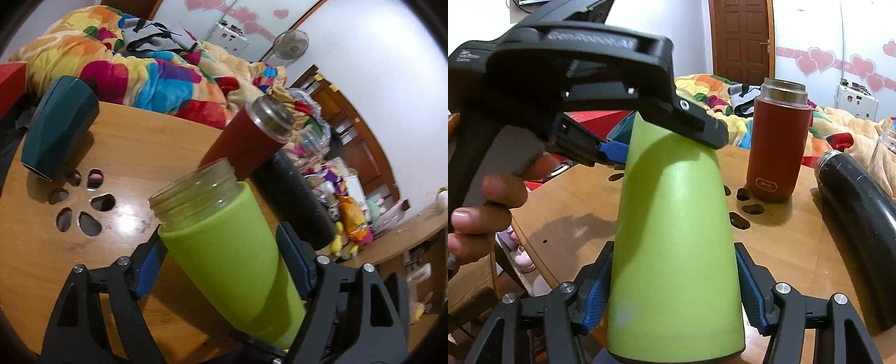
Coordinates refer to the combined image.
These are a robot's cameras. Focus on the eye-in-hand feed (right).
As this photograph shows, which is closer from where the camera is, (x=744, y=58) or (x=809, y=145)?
(x=809, y=145)

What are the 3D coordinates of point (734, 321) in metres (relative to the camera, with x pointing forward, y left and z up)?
(0.068, -0.025, -0.055)

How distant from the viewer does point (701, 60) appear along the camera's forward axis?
246.5cm

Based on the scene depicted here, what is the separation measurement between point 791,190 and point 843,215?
0.07 meters

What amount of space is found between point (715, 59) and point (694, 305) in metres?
3.04

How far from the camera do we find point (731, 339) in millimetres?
61

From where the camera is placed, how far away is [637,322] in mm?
65

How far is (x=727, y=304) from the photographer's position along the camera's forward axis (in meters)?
0.07

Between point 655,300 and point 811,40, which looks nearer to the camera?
point 655,300

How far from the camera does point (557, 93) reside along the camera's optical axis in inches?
2.98

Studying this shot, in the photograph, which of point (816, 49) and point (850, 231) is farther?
point (816, 49)

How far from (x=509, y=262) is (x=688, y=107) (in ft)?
2.05

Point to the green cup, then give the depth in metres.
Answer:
(677, 240), 0.084 metres

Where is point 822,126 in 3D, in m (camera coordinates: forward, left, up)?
(0.573, -0.515, 0.198)

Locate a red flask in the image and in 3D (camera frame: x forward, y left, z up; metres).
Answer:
[777,143], at (0.178, -0.099, 0.038)

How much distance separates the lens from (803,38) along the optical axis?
1.33m

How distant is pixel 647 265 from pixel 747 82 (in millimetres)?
2910

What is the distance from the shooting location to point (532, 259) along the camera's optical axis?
6.46 inches

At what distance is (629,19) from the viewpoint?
1353 mm

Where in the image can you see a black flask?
(882, 237)

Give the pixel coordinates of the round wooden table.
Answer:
(790,251)
